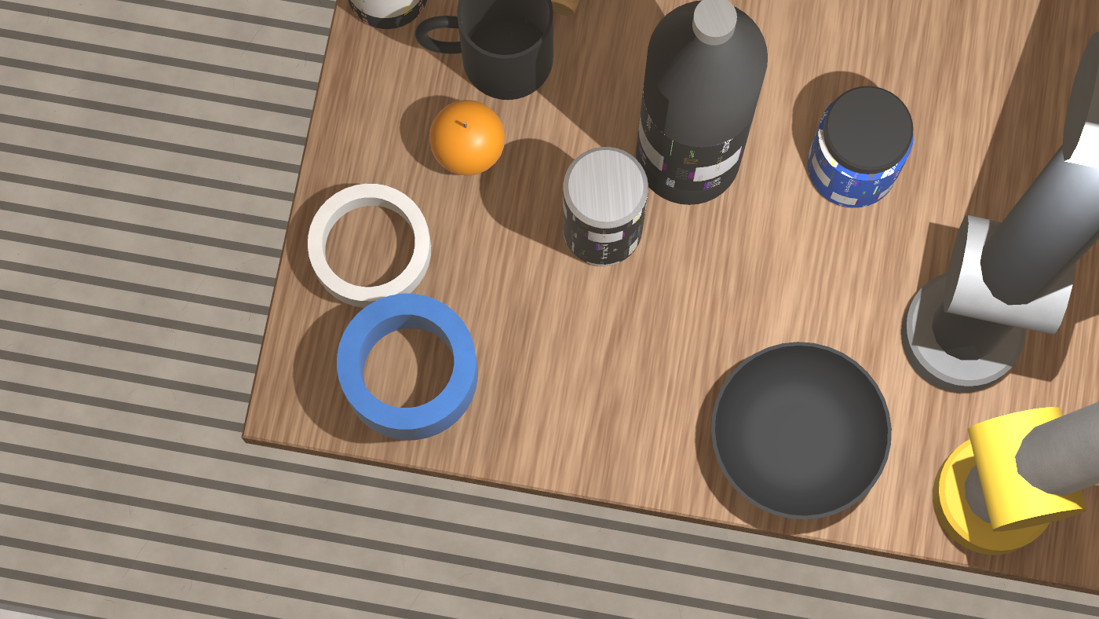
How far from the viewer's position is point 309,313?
1.752 metres

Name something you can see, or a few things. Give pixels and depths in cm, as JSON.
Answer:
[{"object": "can", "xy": [604, 206], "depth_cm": 164.6}, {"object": "bottle", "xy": [699, 100], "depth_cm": 153.8}]

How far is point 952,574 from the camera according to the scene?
7.646ft

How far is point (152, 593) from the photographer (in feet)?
7.638

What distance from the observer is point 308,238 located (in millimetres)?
1742

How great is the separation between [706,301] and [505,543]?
2.186 feet

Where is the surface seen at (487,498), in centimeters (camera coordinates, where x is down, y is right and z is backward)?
(20.8, -6.8, -235.2)

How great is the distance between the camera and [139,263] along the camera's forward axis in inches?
95.13

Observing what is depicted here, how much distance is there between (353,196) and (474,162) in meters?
0.104

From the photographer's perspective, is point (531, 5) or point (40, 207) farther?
point (40, 207)

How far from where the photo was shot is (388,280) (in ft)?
5.770

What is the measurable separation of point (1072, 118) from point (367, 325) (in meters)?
0.683

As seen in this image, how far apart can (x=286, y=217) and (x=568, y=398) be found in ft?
2.565

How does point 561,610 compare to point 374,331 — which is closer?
point 374,331

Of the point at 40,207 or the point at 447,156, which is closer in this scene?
the point at 447,156

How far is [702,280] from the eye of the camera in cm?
175.8

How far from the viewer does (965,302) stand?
5.020 feet

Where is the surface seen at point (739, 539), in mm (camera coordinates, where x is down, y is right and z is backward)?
(252, 208, -2340)
